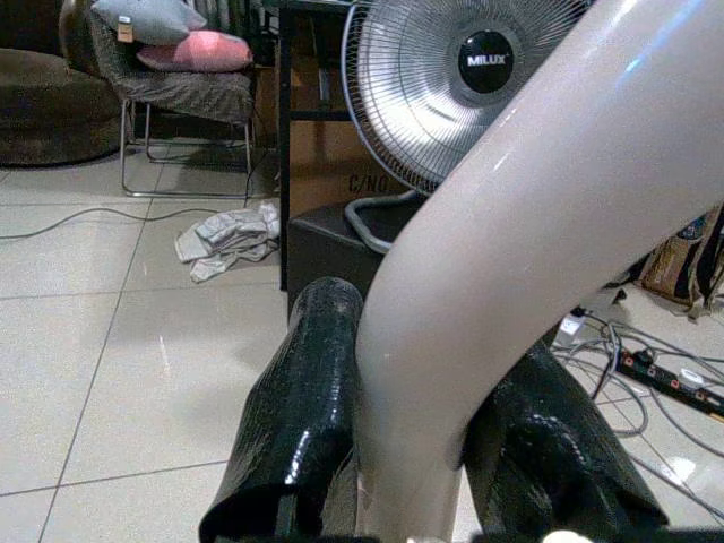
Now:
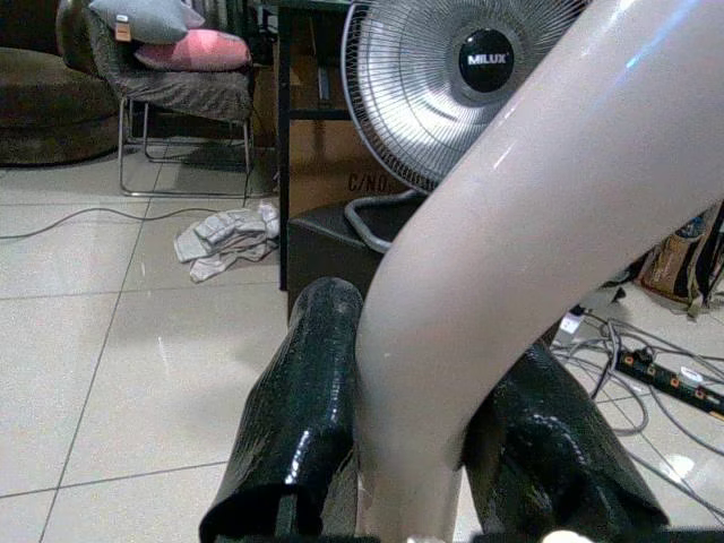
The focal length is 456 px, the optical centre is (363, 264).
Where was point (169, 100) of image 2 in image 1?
[170, 101]
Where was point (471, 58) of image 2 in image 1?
[470, 59]
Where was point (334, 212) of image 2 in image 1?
[334, 212]
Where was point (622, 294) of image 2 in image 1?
[623, 295]
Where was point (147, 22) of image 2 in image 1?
[149, 23]
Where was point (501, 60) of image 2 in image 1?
[501, 61]
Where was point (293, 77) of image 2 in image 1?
[294, 78]
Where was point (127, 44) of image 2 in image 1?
[129, 45]
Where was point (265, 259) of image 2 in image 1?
[265, 260]
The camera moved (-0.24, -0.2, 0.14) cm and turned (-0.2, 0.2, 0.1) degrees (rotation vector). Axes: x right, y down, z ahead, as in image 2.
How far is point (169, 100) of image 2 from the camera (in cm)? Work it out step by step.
In image 1: (170, 101)
Lens distortion: small
With the camera's turn undone = (170, 101) rotated by (0.2, -0.2, -0.1) degrees = (168, 99)
Shift in x = 168 - 169 = -1 px, too small to triangulate
Estimated depth ≈ 135.3 cm
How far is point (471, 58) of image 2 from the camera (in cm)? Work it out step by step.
In image 1: (470, 59)
Lens distortion: small
With the camera's turn undone = (470, 59) rotated by (0.2, -0.2, -0.1) degrees = (468, 57)
Shift in x = 468 - 471 = -3 px, too small to triangulate
Estimated depth ≈ 67.7 cm
